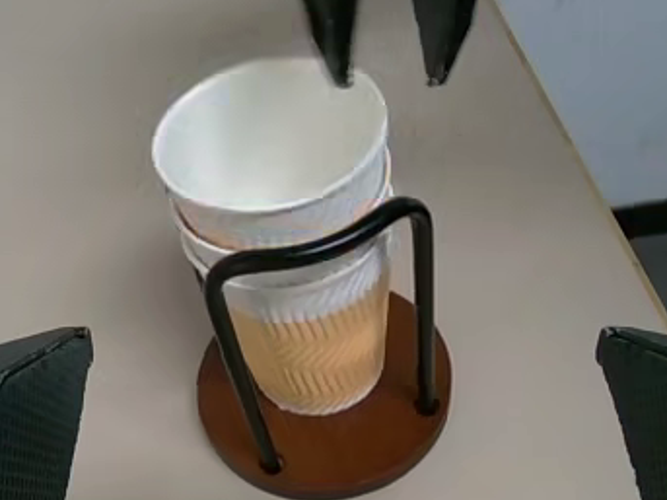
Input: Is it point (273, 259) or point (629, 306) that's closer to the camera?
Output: Point (273, 259)
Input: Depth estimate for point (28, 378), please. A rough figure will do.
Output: About 77 mm
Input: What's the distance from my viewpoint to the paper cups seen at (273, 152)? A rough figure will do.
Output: About 265 mm
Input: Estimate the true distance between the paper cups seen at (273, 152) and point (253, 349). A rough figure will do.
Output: About 69 mm
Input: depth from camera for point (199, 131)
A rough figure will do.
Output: About 256 mm
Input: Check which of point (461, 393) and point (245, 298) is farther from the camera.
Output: Point (461, 393)
